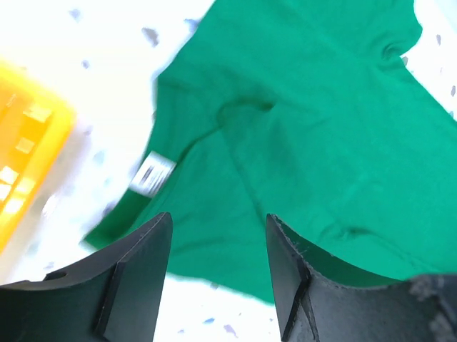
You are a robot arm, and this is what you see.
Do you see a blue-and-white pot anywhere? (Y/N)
N.
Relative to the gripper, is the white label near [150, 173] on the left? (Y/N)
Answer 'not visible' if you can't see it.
Y.
